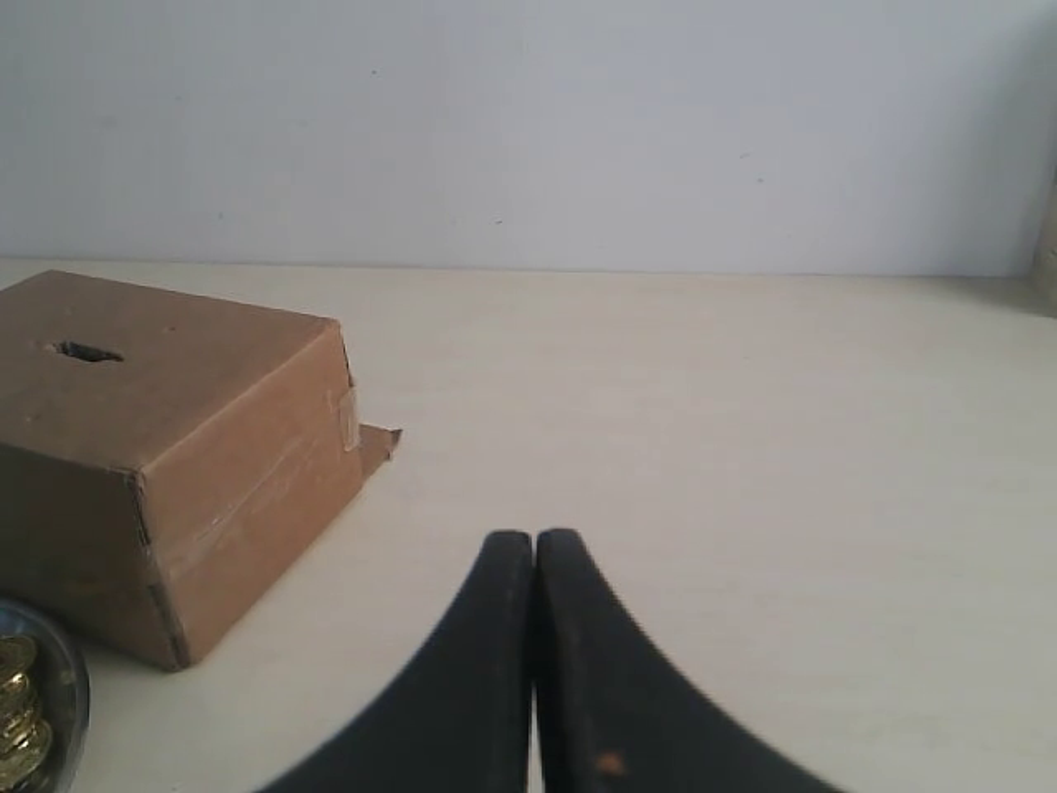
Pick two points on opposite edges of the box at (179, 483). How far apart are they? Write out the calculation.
Real size ≈ 17.3 cm
Edge pixels: (148, 663), (212, 297)
Size in pixels = √((212 - 148)² + (663 - 297)²) = 372 px
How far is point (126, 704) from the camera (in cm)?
33.3
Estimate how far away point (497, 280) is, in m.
0.687
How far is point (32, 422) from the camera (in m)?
0.323
